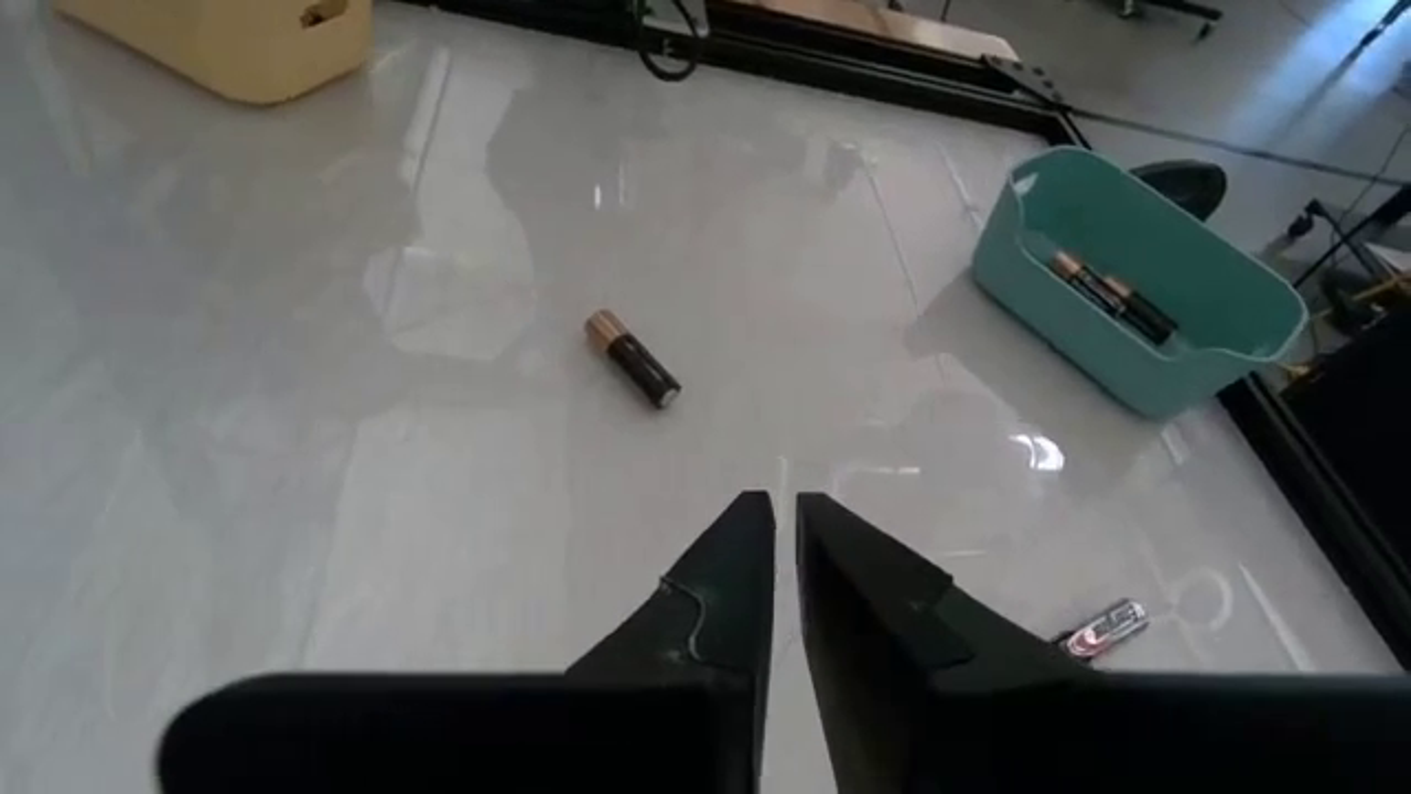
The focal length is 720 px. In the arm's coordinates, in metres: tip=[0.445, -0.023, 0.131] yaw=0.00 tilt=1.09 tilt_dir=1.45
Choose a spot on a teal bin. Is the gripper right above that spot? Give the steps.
Teal bin: at (1074, 208)
Spot straight below the gripper: (640, 763)
Offset right in the picture ≈ 0.235 m
Offset up in the picture ≈ 0.312 m
Picture right, in the arm's axes = (cos(yaw), sin(yaw)) = (cos(0.00), sin(0.00)) = (1.000, 0.000)
Picture up, in the arm's axes = (-sin(yaw), cos(yaw)) = (0.000, 1.000)
Move = offset right × picture right + offset up × picture up = 0.235 × (1.000, 0.000) + 0.312 × (0.000, 1.000) = (0.235, 0.312) m
New position = tip + move = (0.445, -0.023) + (0.235, 0.312) = (0.680, 0.289) m
Distance to move = √(0.235² + 0.312²) = 0.391 m
Lined up (within 0.02 m)? 0.391 ≥ 0.02, so no
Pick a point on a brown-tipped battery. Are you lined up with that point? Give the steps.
Brown-tipped battery: at (609, 334)
Spot straight below the gripper: (640, 763)
Offset right in the picture ≈ -0.027 m
Offset up in the picture ≈ 0.158 m
Picture right, in the arm's axes = (cos(yaw), sin(yaw)) = (cos(0.00), sin(0.00)) = (1.000, 0.000)
Picture up, in the arm's axes = (-sin(yaw), cos(yaw)) = (0.000, 1.000)
Move = offset right × picture right + offset up × picture up = -0.027 × (1.000, 0.000) + 0.158 × (0.000, 1.000) = (-0.027, 0.158) m
New position = tip + move = (0.445, -0.023) + (-0.027, 0.158) = (0.418, 0.135) m
Distance to move = √((-0.027)² + 0.158²) = 0.160 m
Lined up (within 0.02 m)? 0.160 ≥ 0.02, so no
